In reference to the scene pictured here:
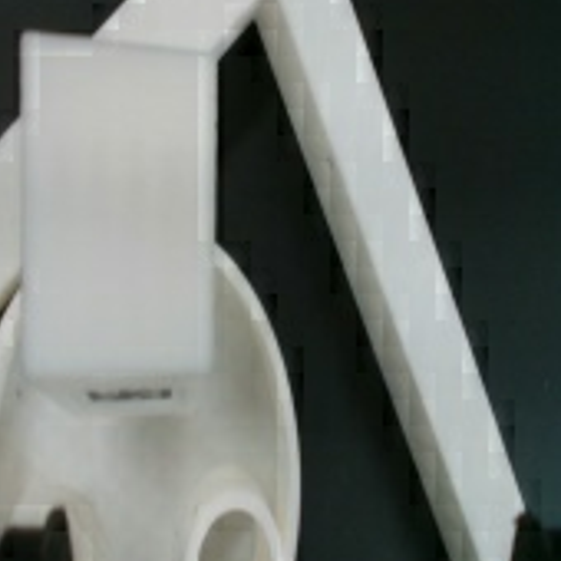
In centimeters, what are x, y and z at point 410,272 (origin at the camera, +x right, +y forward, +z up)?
(4.4, 18.0, 0.2)

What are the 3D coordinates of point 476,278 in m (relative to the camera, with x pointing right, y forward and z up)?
(0.082, 0.222, 0.000)

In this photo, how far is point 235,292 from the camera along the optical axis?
0.549 feet

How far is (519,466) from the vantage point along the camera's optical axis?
229 millimetres

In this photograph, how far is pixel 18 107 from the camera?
0.176m

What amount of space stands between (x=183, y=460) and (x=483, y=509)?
10.7 cm

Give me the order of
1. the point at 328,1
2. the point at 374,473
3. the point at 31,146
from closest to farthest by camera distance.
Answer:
the point at 31,146
the point at 328,1
the point at 374,473

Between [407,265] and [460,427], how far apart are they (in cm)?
3.8

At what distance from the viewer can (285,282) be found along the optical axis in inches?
7.92

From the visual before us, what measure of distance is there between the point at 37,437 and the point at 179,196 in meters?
0.105

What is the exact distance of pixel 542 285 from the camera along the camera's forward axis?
231 mm

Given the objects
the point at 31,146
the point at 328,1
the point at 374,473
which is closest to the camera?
the point at 31,146

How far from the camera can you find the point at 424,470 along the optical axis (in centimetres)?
20.9

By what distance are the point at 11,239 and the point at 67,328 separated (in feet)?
0.224

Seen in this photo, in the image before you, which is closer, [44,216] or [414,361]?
[44,216]

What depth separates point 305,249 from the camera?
0.203m

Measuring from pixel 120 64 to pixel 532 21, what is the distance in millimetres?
193

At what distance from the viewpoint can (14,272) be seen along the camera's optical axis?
0.150 meters

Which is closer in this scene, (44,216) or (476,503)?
(44,216)

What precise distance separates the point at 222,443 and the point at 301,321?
0.041 metres

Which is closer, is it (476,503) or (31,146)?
(31,146)

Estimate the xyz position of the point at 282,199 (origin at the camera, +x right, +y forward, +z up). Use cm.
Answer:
(0.1, 20.0, 1.7)

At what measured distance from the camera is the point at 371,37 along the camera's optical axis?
20.8cm
